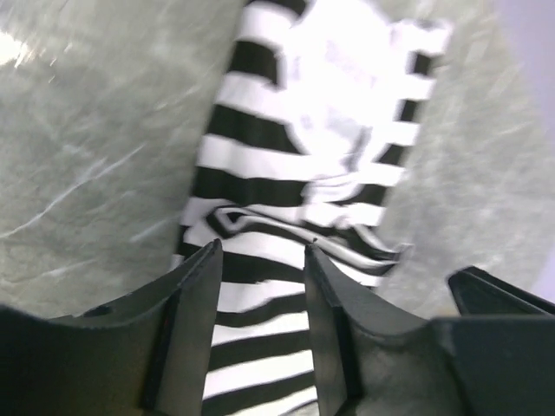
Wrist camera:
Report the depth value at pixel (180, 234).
22 cm

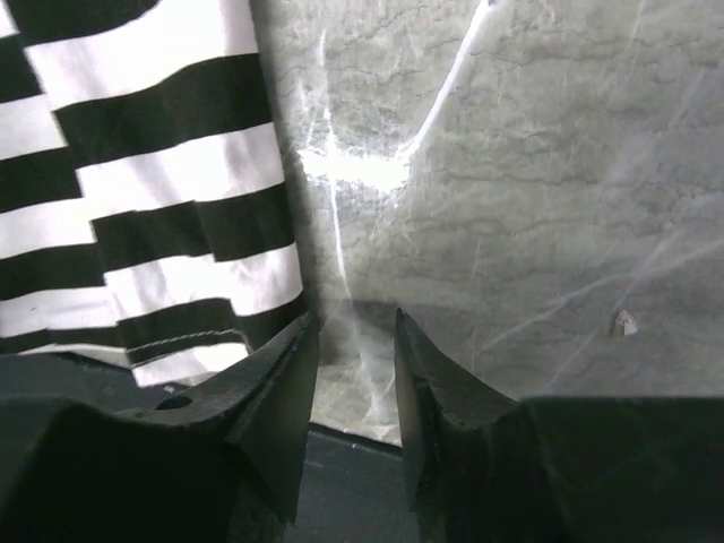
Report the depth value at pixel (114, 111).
14 cm

